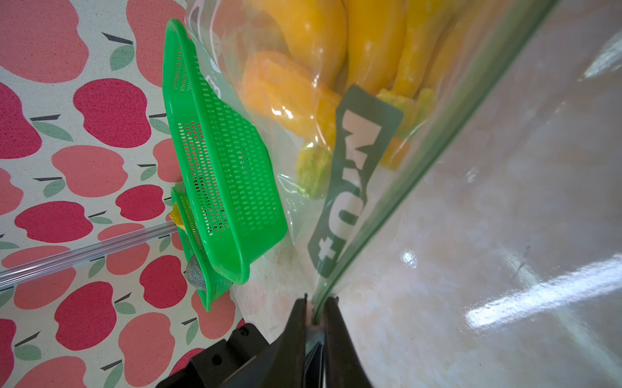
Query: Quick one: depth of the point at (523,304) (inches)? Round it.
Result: 6
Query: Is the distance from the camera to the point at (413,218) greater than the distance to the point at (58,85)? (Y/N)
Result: N
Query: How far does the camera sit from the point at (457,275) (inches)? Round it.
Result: 7
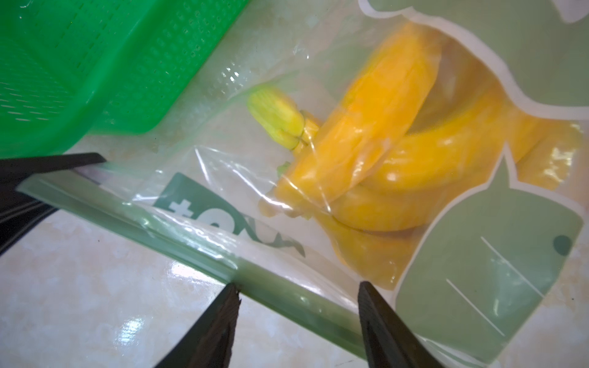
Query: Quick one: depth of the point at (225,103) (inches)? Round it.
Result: 8
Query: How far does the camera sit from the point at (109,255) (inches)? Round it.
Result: 9
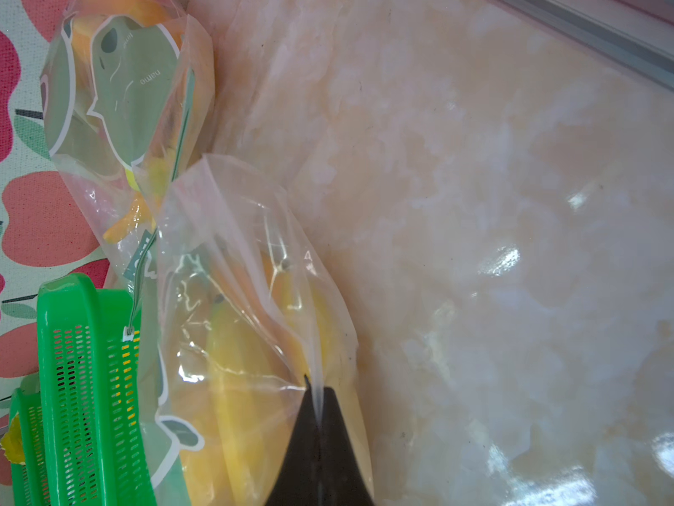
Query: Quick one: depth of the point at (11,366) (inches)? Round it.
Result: 21
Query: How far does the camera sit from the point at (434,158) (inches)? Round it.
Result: 7
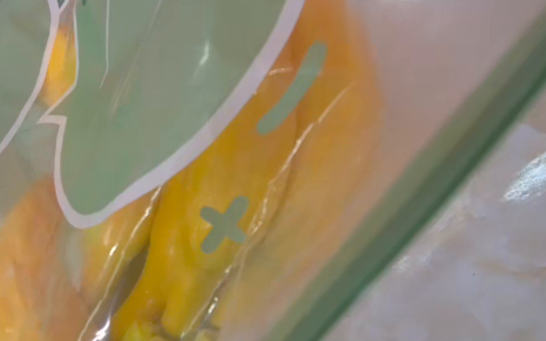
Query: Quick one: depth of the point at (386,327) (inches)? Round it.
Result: 9
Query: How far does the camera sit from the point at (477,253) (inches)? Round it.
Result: 8
